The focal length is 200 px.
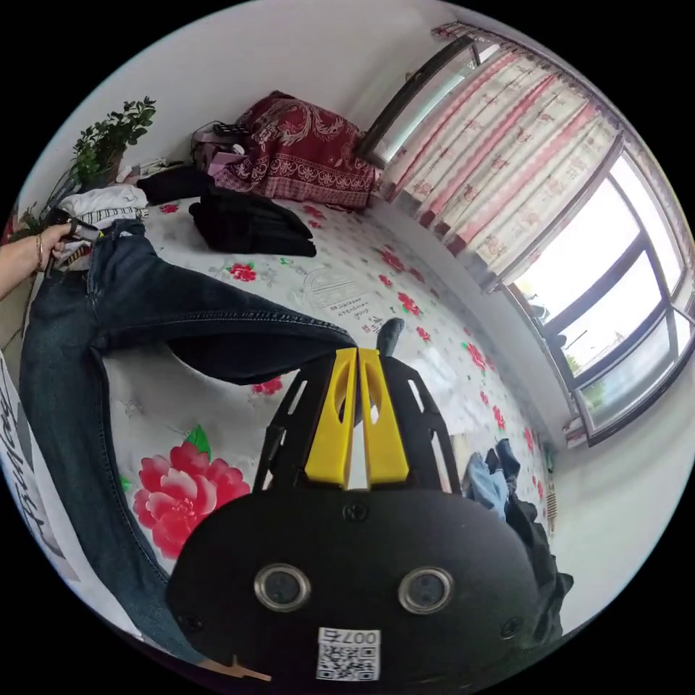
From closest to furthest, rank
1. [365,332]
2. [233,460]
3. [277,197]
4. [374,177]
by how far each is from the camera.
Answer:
[233,460]
[365,332]
[277,197]
[374,177]

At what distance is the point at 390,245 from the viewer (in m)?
1.459

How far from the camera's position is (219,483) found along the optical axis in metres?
0.282

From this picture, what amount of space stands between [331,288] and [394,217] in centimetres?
133.1

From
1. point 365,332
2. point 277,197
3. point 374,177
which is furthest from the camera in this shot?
point 374,177

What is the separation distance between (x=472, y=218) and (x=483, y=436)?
4.824 ft

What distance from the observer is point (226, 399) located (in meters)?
0.373

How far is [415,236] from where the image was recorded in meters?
1.521

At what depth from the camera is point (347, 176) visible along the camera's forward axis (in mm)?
1189

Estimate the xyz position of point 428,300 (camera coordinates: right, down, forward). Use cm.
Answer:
(53.9, -34.6, 121.7)

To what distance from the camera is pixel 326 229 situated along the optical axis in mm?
1067

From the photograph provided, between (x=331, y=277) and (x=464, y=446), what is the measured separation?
853mm

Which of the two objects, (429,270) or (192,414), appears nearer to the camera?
(192,414)

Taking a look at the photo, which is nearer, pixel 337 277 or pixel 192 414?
pixel 192 414

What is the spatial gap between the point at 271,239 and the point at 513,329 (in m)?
1.803

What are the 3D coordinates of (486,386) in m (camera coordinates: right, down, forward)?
(0.874, 0.198, 1.069)

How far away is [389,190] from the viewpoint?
1.406 m

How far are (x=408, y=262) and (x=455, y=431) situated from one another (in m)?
1.254

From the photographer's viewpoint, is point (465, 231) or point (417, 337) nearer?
point (417, 337)

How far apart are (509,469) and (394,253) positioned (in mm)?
1542

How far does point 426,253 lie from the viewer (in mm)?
1546

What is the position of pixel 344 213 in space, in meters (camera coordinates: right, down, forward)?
(-0.001, -1.115, 1.391)

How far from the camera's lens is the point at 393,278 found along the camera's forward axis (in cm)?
112.8
